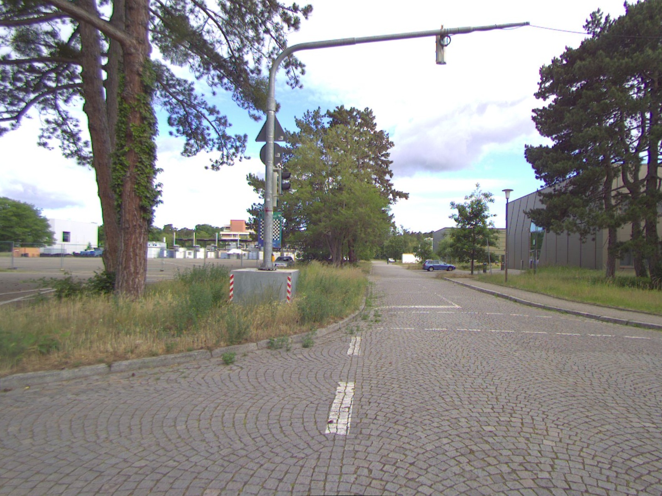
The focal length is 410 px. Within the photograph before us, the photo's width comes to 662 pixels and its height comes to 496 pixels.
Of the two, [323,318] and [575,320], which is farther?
[575,320]

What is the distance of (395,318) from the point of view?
31.2ft

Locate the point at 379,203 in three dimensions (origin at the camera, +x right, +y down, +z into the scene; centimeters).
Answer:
(448, -395, 3731)

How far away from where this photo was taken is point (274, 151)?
33.6 ft

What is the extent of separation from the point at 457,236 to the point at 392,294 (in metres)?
20.7

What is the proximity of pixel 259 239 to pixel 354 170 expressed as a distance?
122 feet

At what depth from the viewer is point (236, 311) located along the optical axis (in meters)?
6.85

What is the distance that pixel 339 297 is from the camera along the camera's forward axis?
33.9 feet

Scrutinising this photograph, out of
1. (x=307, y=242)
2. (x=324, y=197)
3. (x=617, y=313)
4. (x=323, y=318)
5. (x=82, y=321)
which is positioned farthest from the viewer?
(x=307, y=242)

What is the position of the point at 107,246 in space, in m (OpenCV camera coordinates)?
(-5.73, -0.05, 10.73)

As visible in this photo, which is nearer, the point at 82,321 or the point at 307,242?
the point at 82,321

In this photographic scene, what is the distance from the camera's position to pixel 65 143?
593 inches

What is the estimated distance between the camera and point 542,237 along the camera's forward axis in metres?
48.3

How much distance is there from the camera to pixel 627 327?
9359 millimetres

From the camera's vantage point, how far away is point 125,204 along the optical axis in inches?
380

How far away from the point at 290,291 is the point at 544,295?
1127 cm

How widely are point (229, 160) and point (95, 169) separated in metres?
6.82

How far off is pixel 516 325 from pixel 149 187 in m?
9.00

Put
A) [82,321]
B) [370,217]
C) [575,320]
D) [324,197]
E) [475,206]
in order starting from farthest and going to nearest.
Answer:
[324,197] > [370,217] > [475,206] > [575,320] > [82,321]

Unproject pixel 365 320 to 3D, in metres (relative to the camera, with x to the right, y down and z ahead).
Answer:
(0.80, 1.61, 9.34)

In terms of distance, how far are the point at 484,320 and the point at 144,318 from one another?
7.18m

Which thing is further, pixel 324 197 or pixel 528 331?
pixel 324 197

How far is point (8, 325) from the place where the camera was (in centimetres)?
580
